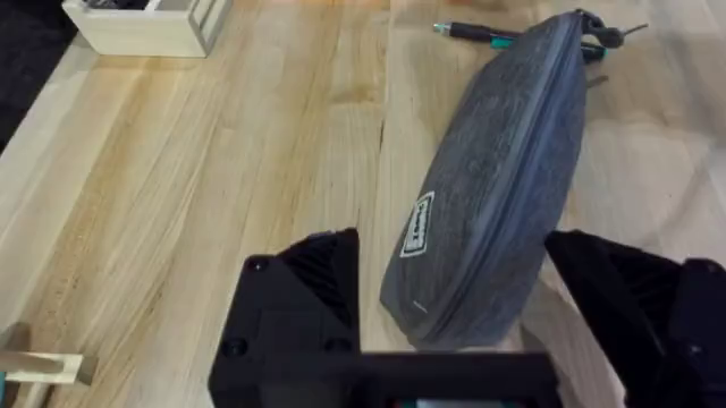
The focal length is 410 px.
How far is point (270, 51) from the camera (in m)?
0.379
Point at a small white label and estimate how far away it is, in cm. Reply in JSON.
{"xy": [416, 232], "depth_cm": 22.7}
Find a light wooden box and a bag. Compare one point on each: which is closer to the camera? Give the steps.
Light wooden box: at (170, 30), depth ≈ 35.8 cm
Bag: at (459, 279), depth ≈ 18.4 cm
Comparison: 18.4 < 35.8
Answer: bag
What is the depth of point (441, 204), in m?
0.220
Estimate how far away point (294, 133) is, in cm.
32.9
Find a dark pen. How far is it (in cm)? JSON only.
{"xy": [459, 30], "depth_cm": 36.2}
